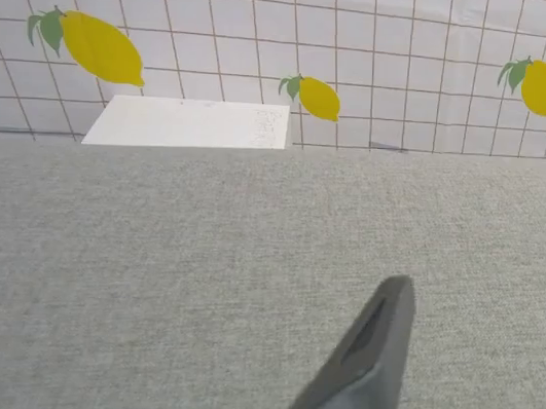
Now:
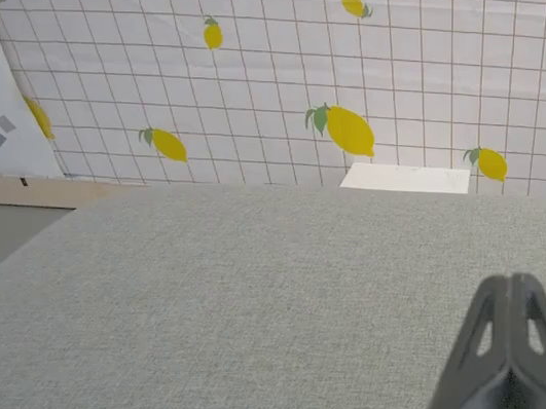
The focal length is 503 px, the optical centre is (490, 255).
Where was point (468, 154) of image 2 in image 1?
[285, 85]
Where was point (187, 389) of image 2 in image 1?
out of view
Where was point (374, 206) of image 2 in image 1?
[45, 183]
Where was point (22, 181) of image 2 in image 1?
out of view
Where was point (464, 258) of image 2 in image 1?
[216, 299]
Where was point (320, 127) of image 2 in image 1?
[53, 43]
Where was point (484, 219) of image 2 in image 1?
[272, 203]
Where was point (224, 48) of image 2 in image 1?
out of view
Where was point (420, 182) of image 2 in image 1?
[217, 123]
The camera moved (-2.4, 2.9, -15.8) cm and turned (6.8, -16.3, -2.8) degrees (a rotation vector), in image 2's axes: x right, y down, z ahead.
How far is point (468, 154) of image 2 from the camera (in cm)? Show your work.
In image 1: (285, 85)
Lens distortion: small
Corrected for the turn = (285, 85) rotated by (-6.8, 16.3, 2.8) degrees = (448, 153)
Shift in x = 448 - 468 = -20 px
Pixels from centre = 448 - 490 = -42 px
Depth = (focal length * move right - pixels from centre * move ahead) / shift = (503 * (-2.4) - (-42) * (-15.8)) / (-20) = (-1207.2 - 663.6) / (-20) = -1870.8 / (-20) = 93.5 cm
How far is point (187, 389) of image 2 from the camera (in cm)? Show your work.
In image 1: out of view, so can't triangulate
Depth ≈ 23.9 cm
